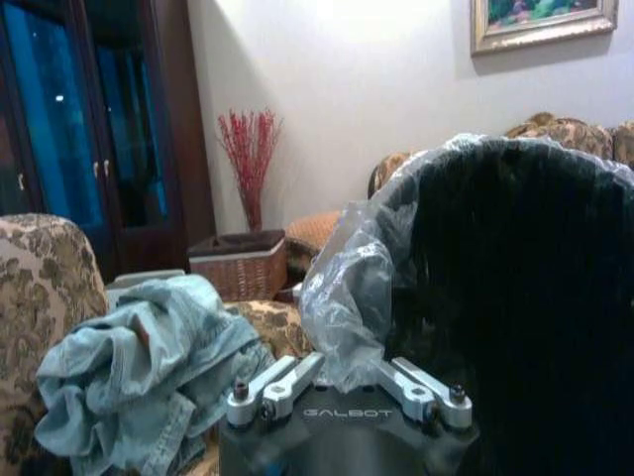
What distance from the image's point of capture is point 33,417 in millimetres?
689

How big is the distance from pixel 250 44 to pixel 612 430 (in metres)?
2.231

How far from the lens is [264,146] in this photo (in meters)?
2.055

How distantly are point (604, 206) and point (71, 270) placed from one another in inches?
42.77

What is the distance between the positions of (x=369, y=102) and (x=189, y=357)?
1686 millimetres

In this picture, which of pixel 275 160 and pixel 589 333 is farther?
pixel 275 160

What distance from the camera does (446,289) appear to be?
8.60 inches

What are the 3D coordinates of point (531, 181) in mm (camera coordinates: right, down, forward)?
(132, -28, 201)

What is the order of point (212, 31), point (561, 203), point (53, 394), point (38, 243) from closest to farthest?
point (561, 203)
point (53, 394)
point (38, 243)
point (212, 31)

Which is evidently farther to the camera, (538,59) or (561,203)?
(538,59)

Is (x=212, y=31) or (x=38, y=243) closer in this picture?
(x=38, y=243)

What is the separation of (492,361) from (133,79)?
6.936 ft

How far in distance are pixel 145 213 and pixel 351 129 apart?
4.345 ft

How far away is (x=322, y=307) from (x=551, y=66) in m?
2.344

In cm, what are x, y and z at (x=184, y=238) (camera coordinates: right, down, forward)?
(-81.9, -1.0, 192.2)

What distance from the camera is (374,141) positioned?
2.059 metres

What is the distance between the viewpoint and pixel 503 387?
220mm

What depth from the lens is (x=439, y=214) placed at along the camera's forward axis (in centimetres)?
20.6

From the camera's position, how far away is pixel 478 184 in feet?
0.675

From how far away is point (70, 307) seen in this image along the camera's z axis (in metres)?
0.830

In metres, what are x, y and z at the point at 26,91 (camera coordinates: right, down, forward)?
(-1.734, -0.654, 1.879)

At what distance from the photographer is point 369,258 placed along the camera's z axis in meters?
0.156

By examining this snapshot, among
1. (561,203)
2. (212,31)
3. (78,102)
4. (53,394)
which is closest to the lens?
(561,203)
